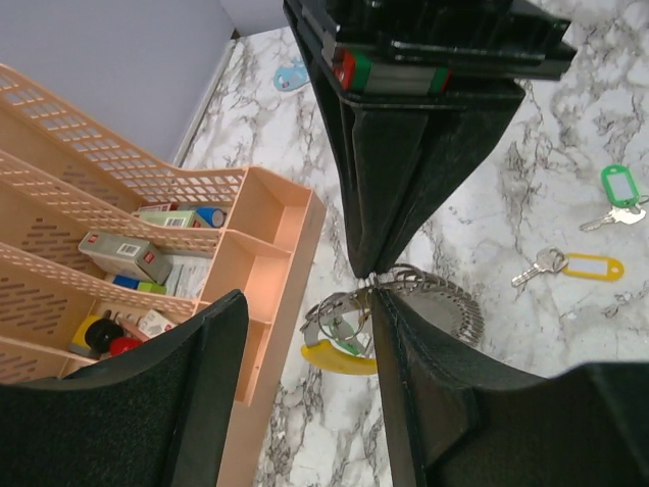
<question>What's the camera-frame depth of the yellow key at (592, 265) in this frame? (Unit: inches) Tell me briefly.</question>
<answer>Looks like 13.8 inches.</answer>
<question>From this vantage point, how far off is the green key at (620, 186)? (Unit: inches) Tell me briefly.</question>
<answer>14.5 inches, roughly.</answer>
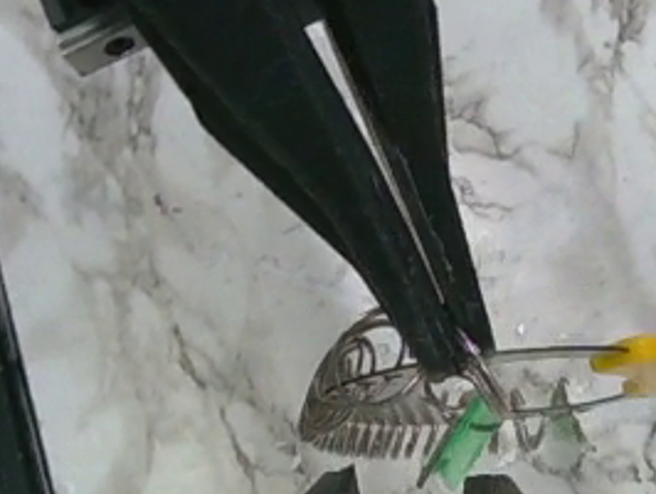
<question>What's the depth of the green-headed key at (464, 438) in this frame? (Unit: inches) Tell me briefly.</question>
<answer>Looks like 7.5 inches.</answer>
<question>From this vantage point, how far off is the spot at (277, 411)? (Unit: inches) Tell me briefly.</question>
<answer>15.9 inches, roughly.</answer>
